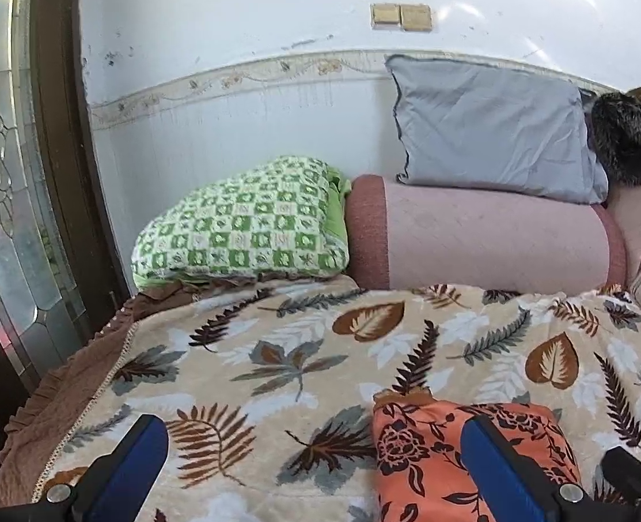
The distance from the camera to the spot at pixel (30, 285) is 77.3 centimetres.
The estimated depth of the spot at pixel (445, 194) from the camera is 85.0 centimetres.
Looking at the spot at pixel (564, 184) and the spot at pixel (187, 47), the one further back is the spot at pixel (187, 47).
